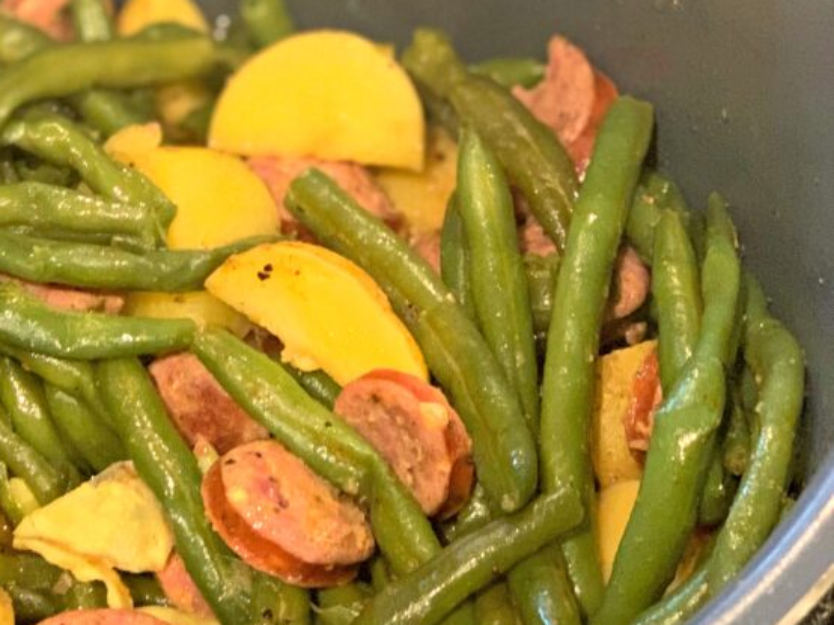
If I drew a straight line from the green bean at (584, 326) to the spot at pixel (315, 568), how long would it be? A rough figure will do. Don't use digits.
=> Sixty-nine millimetres
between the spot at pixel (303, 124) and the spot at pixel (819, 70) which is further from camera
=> The spot at pixel (303, 124)
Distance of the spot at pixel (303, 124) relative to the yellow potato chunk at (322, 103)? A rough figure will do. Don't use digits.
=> Seven millimetres
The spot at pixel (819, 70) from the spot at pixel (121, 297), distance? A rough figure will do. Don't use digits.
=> One hundred thirty-eight millimetres
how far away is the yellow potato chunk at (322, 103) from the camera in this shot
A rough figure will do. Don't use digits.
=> Five hundred sixteen millimetres
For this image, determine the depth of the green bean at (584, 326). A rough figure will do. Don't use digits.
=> Four hundred fifty-nine millimetres
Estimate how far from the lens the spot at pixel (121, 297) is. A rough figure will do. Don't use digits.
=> Four hundred seventy-seven millimetres
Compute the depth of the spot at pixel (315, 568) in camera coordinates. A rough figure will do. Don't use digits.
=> Four hundred forty-two millimetres
